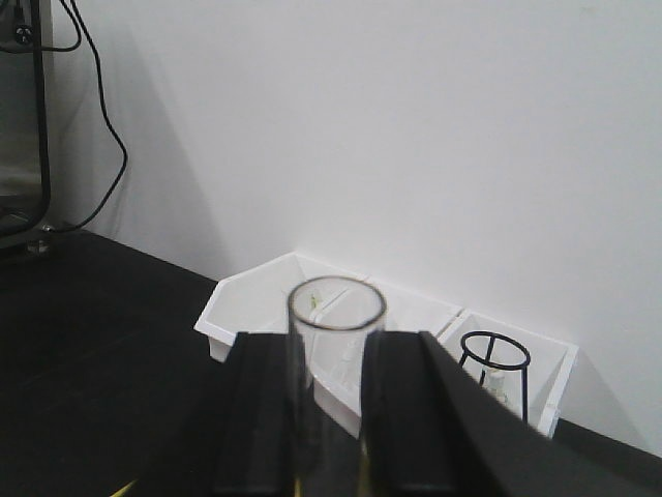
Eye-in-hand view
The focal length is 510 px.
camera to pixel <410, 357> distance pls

approx. 10.5 centimeters

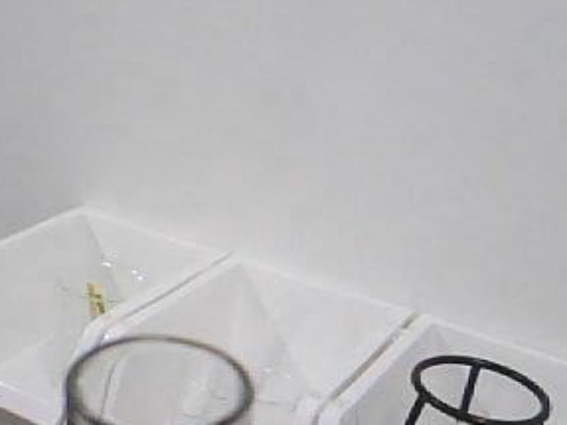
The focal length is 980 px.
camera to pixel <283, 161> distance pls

approx. 77.1 centimeters

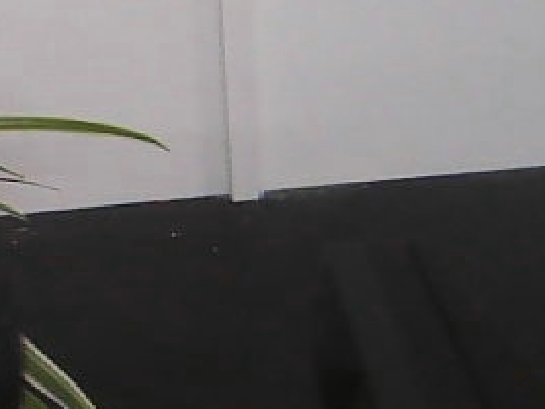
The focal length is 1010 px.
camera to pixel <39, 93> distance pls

approx. 80.7 centimeters

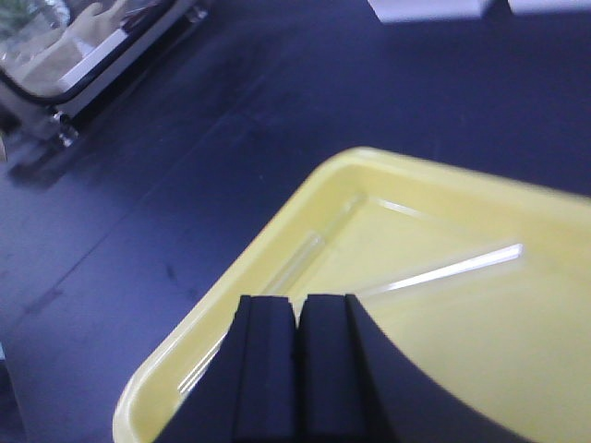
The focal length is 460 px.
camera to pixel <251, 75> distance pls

approx. 63.7 centimeters

